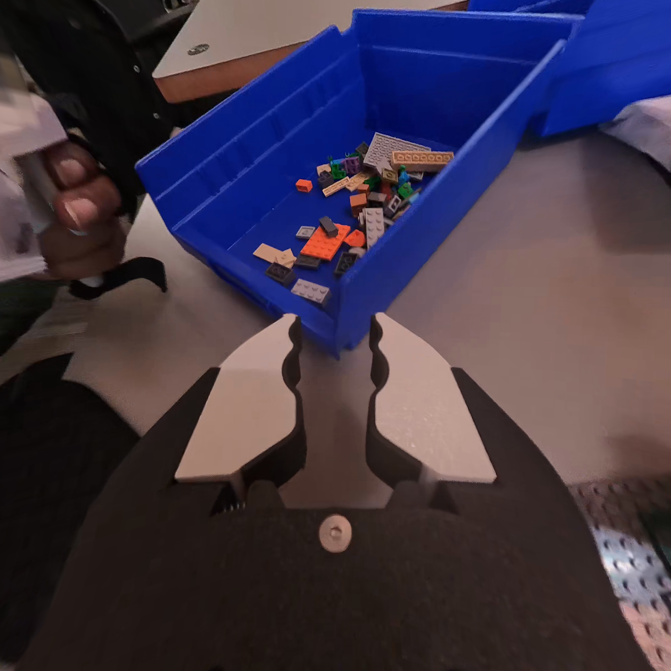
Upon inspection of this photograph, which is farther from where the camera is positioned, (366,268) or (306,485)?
(306,485)

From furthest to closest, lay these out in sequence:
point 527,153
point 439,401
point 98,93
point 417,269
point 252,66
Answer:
1. point 98,93
2. point 252,66
3. point 527,153
4. point 417,269
5. point 439,401

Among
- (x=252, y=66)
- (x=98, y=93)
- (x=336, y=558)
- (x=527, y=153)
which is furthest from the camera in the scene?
(x=98, y=93)

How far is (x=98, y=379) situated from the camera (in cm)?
25.7

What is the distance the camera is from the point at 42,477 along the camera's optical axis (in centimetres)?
20.0

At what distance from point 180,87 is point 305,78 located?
270 mm

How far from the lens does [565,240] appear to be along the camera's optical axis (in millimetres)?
239

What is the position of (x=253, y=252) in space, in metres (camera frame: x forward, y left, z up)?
(0.294, 0.086, 0.087)

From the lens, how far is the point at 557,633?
0.04 m

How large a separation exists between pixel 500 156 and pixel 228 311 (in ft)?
0.90

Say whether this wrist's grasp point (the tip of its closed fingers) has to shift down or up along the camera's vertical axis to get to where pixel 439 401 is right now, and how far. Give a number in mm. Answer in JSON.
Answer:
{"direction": "down", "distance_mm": 27}

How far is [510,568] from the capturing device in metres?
0.04

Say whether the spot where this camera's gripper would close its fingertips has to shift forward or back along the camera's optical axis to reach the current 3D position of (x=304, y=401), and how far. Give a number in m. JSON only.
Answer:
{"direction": "forward", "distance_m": 0.070}

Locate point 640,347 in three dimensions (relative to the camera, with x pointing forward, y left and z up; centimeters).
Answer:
(19.1, -20.7, -0.8)

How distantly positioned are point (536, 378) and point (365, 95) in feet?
1.19

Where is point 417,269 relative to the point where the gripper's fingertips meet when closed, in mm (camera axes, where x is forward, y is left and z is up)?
(95, -69, 48)

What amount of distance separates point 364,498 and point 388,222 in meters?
0.23

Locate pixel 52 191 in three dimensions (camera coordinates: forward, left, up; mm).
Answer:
(134, 135, 69)

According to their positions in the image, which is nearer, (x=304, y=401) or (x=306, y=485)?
(x=306, y=485)

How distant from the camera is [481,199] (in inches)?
10.91

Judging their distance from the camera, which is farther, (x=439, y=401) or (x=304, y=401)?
(x=304, y=401)

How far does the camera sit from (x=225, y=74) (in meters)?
0.41

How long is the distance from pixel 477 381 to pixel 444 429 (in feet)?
0.48

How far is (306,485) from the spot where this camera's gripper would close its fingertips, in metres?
0.12

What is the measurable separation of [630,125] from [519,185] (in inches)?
4.11

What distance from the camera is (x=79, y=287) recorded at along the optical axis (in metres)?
0.20

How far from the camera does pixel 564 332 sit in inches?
8.06
